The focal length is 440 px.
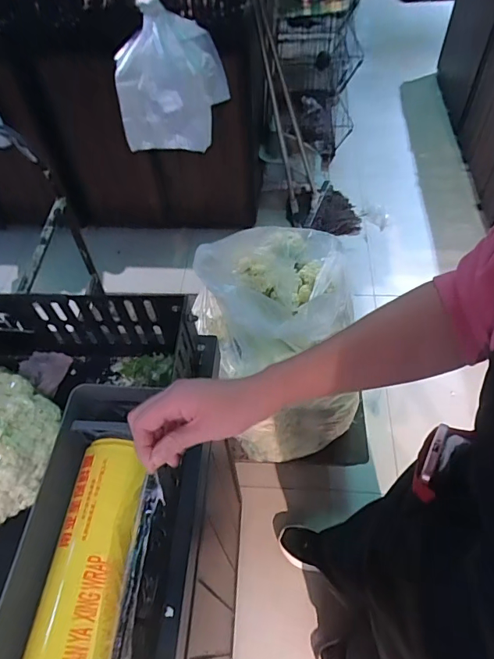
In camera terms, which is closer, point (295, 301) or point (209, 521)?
point (209, 521)

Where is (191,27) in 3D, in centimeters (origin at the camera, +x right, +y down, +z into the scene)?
(-16.0, -86.7, 129.7)

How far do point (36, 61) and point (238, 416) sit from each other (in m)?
1.610

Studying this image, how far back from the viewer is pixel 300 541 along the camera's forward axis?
117.3cm

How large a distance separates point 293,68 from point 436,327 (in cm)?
209.2

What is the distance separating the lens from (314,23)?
5.576 feet

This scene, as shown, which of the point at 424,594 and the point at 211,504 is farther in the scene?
the point at 211,504

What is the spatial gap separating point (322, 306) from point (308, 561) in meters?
0.694

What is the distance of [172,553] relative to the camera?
18.58 inches

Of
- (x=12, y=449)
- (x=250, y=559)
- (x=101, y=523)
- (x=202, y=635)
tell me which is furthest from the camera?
(x=250, y=559)

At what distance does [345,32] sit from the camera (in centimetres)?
180.2

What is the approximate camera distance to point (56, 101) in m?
1.584

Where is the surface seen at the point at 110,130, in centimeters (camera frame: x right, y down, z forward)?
(-48.0, -69.9, 156.8)

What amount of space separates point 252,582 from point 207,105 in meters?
1.455

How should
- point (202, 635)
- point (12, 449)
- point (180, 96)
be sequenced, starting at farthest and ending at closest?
point (180, 96) → point (202, 635) → point (12, 449)

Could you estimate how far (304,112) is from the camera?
202.1 cm

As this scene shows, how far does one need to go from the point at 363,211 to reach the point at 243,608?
155.4cm

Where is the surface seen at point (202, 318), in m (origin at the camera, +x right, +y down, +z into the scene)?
(-0.116, -0.029, 1.154)

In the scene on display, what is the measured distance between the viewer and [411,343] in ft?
1.266

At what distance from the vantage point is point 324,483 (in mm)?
1299

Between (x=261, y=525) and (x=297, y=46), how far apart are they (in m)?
1.896

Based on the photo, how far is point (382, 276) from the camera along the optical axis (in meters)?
1.792

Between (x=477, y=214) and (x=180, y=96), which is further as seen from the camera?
(x=477, y=214)
